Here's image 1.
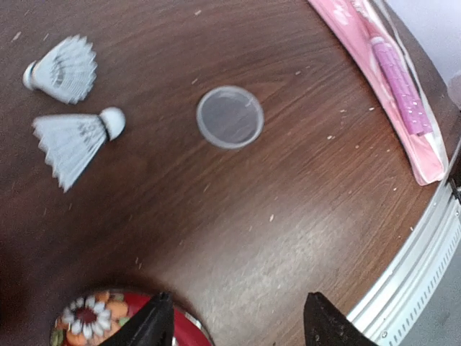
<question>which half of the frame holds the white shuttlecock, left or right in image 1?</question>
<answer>left</answer>
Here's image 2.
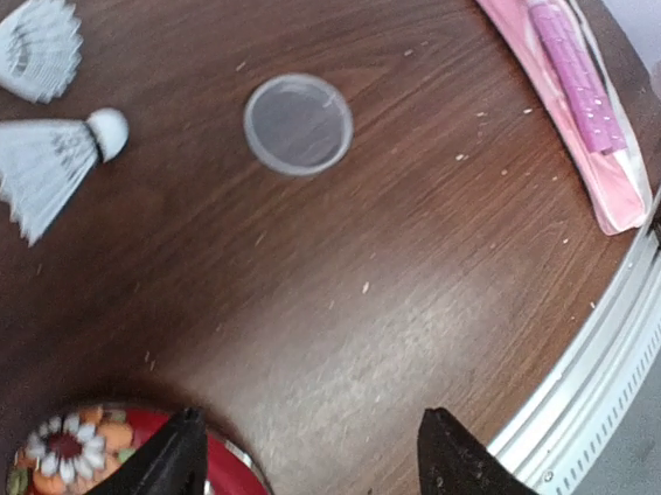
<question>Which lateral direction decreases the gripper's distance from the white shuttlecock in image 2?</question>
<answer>left</answer>
